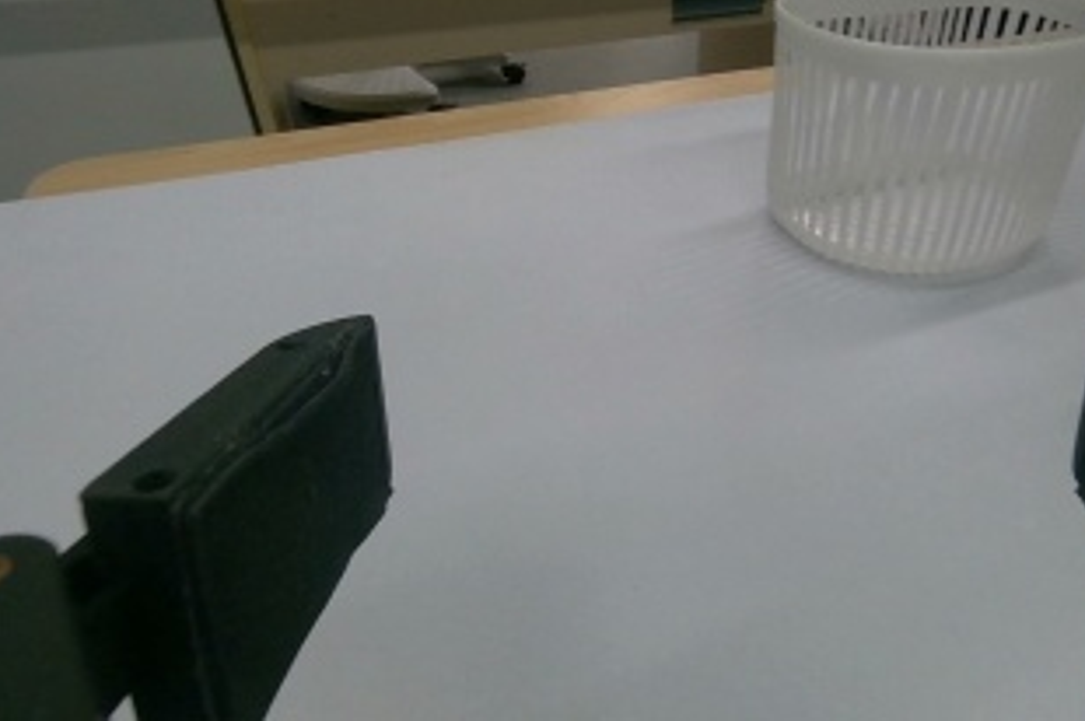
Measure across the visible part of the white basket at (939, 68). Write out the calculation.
Real size ≈ 12.1 cm
Opposite edges: (777, 20), (1076, 138)
Size in the image = √((1076 - 777)² + (138 - 20)²) = 321 px
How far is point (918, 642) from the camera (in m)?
0.18
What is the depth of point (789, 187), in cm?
31.3
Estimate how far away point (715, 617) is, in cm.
18.5
